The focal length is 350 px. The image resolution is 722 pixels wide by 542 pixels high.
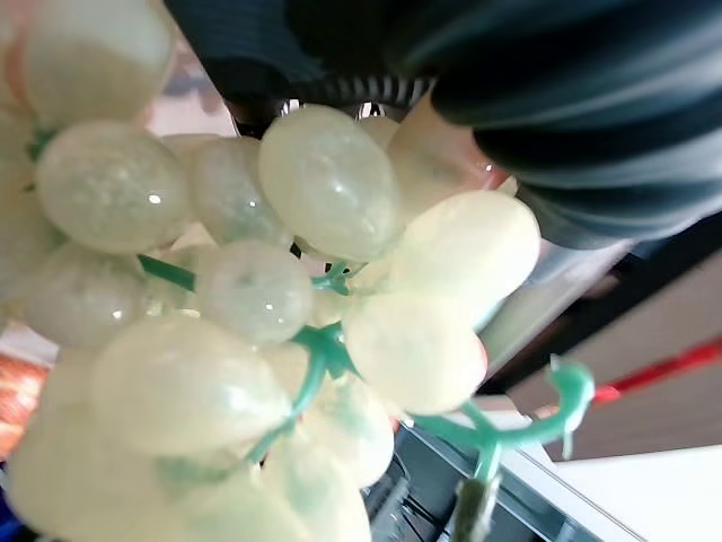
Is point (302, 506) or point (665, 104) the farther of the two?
point (302, 506)

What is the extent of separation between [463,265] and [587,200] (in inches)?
1.02

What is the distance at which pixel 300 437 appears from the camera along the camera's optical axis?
78mm

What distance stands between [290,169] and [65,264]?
0.182 ft

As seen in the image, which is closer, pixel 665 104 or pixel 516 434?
pixel 665 104

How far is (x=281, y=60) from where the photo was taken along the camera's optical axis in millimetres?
64

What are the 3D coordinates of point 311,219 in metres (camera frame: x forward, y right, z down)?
(0.072, -0.012, -0.015)

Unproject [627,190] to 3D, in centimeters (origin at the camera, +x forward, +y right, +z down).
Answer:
(4.6, 3.4, -1.3)

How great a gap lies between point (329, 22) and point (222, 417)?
0.070 meters

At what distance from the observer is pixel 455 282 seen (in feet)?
0.242

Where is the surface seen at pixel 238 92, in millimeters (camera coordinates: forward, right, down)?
(76, -28, -43)

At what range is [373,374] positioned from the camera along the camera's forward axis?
0.262ft

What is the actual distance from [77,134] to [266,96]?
0.038m

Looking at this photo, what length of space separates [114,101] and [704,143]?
10.0 centimetres

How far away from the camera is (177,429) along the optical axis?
0.218 ft

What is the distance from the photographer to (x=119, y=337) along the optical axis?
2.96 inches

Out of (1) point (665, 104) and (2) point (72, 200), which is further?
(2) point (72, 200)

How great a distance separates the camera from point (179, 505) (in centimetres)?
6.5

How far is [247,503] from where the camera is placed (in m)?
0.067

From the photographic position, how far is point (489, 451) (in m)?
0.084
